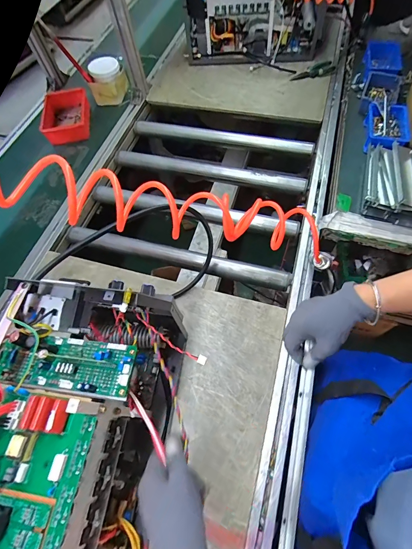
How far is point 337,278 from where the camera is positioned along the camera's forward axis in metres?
1.018

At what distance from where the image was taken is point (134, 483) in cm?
52.6

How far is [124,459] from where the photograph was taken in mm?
547

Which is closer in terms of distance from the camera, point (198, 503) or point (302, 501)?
point (198, 503)

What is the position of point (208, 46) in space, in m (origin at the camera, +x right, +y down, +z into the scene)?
(0.013, -0.854, 1.077)

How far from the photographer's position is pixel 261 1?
93.2 centimetres

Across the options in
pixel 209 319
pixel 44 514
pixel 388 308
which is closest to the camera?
pixel 44 514

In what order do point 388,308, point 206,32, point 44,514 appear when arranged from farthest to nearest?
point 206,32 → point 388,308 → point 44,514

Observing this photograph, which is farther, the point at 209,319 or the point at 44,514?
the point at 209,319

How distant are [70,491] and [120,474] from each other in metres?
0.228

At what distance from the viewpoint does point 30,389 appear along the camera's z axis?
378 millimetres

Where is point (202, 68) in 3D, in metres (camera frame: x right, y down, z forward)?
(-0.011, -0.779, 1.089)

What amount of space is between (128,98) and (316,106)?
63.8 centimetres

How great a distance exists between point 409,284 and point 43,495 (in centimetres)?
48.4

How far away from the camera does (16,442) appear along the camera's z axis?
1.109ft

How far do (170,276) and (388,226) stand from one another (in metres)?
0.592

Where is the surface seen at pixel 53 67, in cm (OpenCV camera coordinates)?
(-54.8, -74.7, 105.6)

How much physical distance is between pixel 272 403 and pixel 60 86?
127.0cm

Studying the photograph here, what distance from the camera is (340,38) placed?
110.7 cm

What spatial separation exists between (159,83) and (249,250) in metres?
0.732

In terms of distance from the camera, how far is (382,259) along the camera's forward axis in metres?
0.933

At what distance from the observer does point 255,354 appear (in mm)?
612
